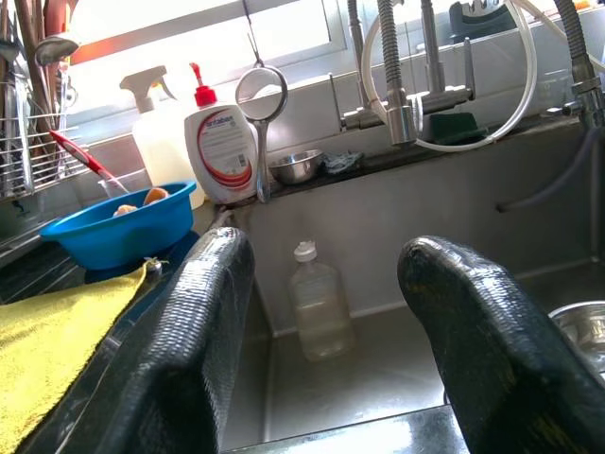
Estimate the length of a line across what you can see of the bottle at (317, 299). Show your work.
Physical span ≈ 7.3 cm
Endpoints: (293, 305), (343, 293)
Apparent span = √((343 − 293)² + (305 − 293)²) = 51 px
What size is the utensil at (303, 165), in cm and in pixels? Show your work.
Physical span ≈ 7.3 cm
Endpoints: (273, 176), (322, 160)
Apparent span = √((322 − 273)² + (176 − 160)²) = 52 px
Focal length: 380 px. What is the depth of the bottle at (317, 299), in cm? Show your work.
Distance = focal length × physical span ÷ apparent span = 380 × 7.3 ÷ 51 = 54.4 cm
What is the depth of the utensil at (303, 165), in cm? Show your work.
Distance = focal length × physical span ÷ apparent span = 380 × 7.3 ÷ 52 = 53.3 cm
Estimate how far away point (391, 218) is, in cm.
55.7
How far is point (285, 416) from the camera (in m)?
0.454
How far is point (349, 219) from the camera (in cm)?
55.7
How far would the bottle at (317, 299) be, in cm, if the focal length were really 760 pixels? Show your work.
Distance = focal length × physical span ÷ apparent span = 760 × 7.3 ÷ 51 = 108.8 cm
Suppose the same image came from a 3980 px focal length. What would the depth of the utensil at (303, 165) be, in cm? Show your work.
Distance = focal length × physical span ÷ apparent span = 3980 × 7.3 ÷ 52 = 558.7 cm
